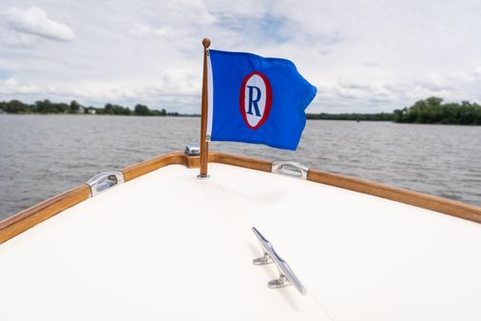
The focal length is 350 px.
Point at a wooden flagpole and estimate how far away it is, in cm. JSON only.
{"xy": [204, 115], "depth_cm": 117.6}
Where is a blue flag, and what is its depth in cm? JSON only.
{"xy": [256, 99], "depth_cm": 110.8}
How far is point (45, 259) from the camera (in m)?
0.737
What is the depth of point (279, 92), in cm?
107.7
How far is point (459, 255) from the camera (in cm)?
78.5
